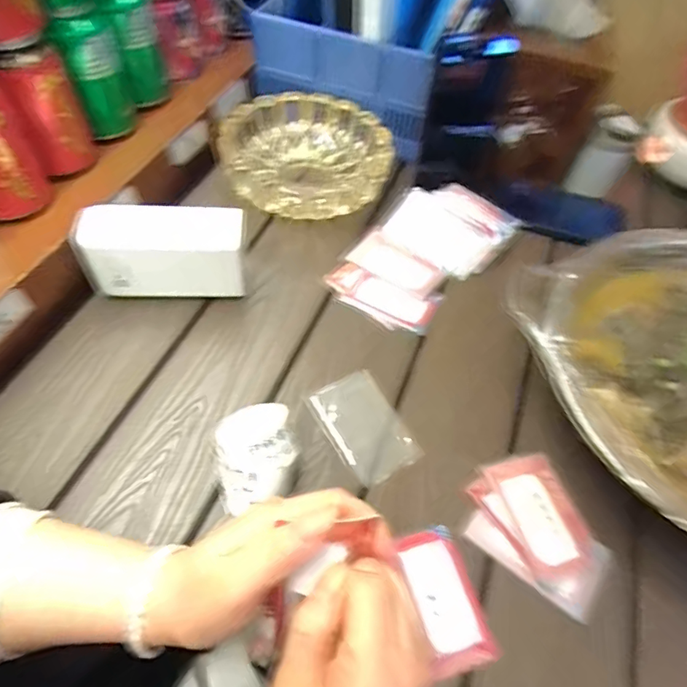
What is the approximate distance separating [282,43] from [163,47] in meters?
0.130

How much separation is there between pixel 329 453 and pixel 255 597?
169 millimetres

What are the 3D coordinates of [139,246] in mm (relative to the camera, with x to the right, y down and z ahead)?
(-172, -82, 408)

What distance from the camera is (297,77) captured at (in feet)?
1.863

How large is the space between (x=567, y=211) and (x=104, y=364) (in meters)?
0.576

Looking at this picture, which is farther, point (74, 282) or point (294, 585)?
point (74, 282)

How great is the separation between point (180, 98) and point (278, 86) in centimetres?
11.6

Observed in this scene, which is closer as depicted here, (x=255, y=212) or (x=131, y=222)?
(x=131, y=222)

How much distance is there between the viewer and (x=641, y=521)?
36.7cm

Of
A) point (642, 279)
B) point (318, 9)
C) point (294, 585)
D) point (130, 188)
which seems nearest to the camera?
point (294, 585)

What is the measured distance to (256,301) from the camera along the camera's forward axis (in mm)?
473

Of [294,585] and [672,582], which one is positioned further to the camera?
[672,582]

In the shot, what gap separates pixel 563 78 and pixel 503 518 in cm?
43.9

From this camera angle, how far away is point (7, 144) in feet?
1.261

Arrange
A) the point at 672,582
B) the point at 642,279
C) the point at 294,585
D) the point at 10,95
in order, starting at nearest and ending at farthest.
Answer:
the point at 294,585 < the point at 672,582 < the point at 10,95 < the point at 642,279

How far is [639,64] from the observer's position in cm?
73.5

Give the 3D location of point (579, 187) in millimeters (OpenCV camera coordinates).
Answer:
(296, -196, 607)

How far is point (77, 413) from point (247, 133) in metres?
0.368

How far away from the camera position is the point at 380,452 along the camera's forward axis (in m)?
0.394

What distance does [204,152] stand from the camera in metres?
0.558

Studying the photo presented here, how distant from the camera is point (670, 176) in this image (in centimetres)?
60.2

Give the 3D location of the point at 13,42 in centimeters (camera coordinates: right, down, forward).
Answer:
(-25.6, -23.4, 37.6)

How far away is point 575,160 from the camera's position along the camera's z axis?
588 mm
